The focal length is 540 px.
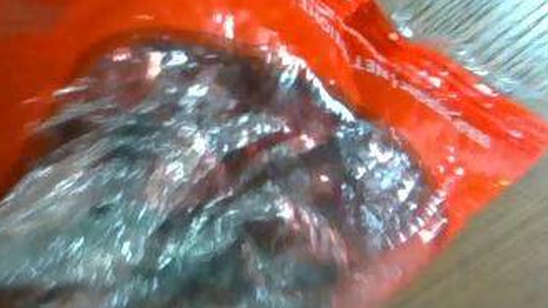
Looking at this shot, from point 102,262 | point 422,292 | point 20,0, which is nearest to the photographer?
point 20,0

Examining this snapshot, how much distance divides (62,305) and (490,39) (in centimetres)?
10.6

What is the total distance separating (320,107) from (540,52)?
4.8cm

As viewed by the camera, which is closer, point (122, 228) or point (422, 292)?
point (122, 228)

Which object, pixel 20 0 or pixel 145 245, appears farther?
pixel 145 245

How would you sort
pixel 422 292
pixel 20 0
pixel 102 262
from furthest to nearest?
pixel 422 292 > pixel 102 262 > pixel 20 0

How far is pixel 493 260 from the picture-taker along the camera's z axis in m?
0.152

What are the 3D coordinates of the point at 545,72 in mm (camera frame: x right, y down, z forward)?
(55, -17, 126)

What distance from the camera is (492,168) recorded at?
132 millimetres

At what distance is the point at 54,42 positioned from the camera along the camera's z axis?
96 millimetres

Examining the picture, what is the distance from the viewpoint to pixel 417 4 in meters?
0.112

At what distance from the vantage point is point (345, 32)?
0.363 ft

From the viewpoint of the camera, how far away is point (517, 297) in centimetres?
16.1

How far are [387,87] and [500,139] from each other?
31 millimetres

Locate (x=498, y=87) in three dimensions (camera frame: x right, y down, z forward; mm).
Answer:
(46, -14, 126)

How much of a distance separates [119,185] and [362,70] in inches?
2.13

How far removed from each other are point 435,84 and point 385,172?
0.021 meters

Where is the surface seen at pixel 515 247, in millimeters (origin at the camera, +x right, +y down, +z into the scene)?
(60, 24, 151)

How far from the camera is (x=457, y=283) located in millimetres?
153

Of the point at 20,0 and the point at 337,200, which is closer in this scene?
the point at 20,0

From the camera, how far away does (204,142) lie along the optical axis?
0.108 meters

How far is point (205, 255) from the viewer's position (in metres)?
0.118

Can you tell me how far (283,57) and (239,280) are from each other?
0.052m
